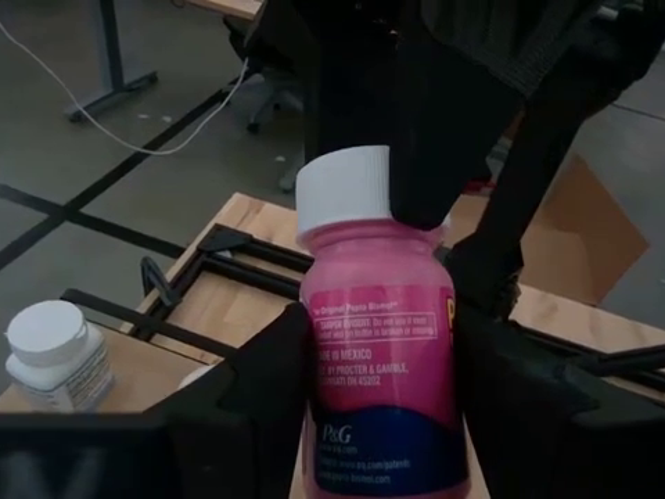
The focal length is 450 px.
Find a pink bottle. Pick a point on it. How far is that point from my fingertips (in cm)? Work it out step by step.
Where the fingertips would meet: pixel (386, 331), depth: about 11.0 cm
Pink bottle: pixel (384, 444), depth: about 8.4 cm
Forward = object depth - fingertip depth = 8.4 - 11.0 = -2.6 cm
Right of the fingertips: about -0.3 cm
Down from the fingertips: about 1.7 cm
Distance = sqrt(forward^2 + right^2 + down^2) = sqrt((-2.6)^2 + (-0.3)^2 + 1.7^2) = 3.1 cm
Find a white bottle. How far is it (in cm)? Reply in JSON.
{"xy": [57, 362], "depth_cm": 26.3}
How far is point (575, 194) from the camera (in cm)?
177.6
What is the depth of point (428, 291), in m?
0.093
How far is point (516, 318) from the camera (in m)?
0.671
